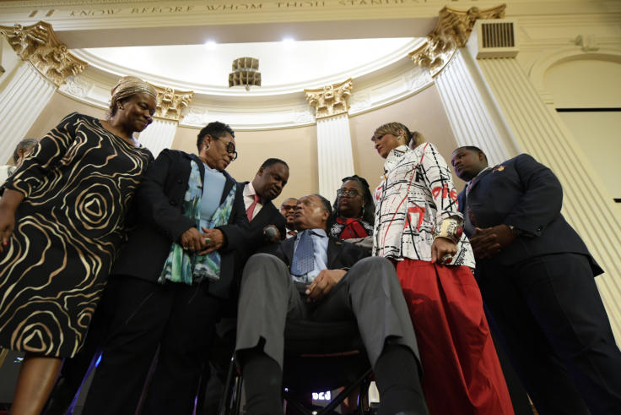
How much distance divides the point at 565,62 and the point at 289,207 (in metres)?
4.29

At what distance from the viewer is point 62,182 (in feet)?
4.55

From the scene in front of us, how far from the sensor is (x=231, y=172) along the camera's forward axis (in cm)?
624

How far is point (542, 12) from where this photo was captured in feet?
16.9

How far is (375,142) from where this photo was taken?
7.32 feet

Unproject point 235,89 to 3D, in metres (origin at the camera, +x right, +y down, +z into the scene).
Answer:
(-1.44, -2.24, 7.18)

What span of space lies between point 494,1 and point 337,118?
259 centimetres

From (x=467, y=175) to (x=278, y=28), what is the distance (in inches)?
147

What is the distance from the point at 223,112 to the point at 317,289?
617 centimetres

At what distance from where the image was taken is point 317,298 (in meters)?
1.48

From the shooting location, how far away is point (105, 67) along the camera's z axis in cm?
633

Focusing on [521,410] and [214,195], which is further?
[521,410]

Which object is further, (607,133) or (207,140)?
(607,133)

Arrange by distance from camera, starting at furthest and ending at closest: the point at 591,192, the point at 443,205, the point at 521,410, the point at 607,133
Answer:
the point at 607,133, the point at 591,192, the point at 521,410, the point at 443,205

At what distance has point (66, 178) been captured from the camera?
1.40m

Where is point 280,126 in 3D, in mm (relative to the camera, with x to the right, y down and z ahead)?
(-549, -1422, 6721)

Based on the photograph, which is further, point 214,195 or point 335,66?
point 335,66

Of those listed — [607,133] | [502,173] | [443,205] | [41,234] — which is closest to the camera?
[41,234]

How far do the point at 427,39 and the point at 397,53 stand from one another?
1.76 ft

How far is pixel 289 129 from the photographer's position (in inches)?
265

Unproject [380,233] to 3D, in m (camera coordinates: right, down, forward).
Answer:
(0.31, 0.12, 1.79)

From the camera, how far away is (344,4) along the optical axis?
523cm

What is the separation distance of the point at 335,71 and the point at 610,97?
14.2 feet
